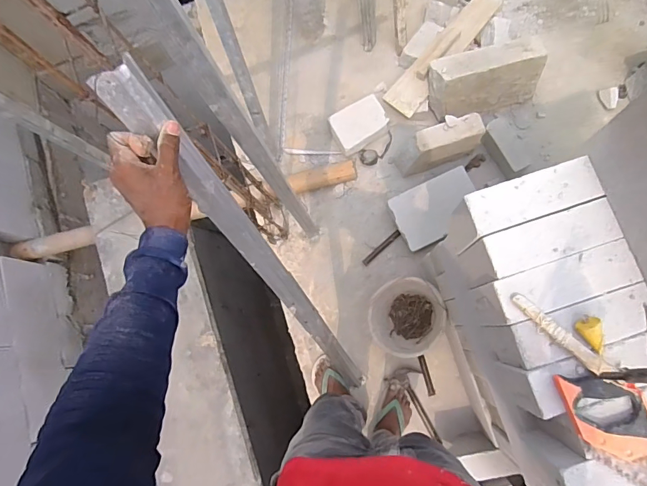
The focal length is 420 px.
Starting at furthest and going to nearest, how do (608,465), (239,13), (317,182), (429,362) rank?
1. (239,13)
2. (317,182)
3. (429,362)
4. (608,465)

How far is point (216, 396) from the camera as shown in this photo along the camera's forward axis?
1.32 m

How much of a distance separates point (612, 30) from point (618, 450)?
4.939 ft

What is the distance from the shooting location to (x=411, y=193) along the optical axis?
1357 millimetres

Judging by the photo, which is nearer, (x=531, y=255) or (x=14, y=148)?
(x=531, y=255)

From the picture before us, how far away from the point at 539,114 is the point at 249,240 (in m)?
1.26

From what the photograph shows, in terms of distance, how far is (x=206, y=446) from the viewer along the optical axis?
51.29 inches

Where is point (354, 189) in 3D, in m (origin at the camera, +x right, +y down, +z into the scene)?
(0.117, -0.187, 1.473)

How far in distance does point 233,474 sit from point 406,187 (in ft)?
3.53

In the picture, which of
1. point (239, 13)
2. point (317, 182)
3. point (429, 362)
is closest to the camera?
point (429, 362)

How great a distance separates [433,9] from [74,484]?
167.1cm

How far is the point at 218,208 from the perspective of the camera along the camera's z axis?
64.6cm

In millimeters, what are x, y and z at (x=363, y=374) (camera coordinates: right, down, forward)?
(136, 437, 1360)

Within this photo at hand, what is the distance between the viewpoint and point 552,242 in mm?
642

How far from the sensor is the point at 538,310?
61.2 cm

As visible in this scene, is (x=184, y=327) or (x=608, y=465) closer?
(x=608, y=465)

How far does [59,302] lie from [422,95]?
4.844 ft

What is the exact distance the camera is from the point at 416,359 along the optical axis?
1.33m

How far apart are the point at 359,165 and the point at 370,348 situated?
2.078 ft

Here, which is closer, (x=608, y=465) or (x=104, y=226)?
(x=608, y=465)

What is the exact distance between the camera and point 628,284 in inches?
24.28

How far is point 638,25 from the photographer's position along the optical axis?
1399 millimetres

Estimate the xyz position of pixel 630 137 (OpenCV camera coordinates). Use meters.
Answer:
(0.425, -0.145, 0.542)
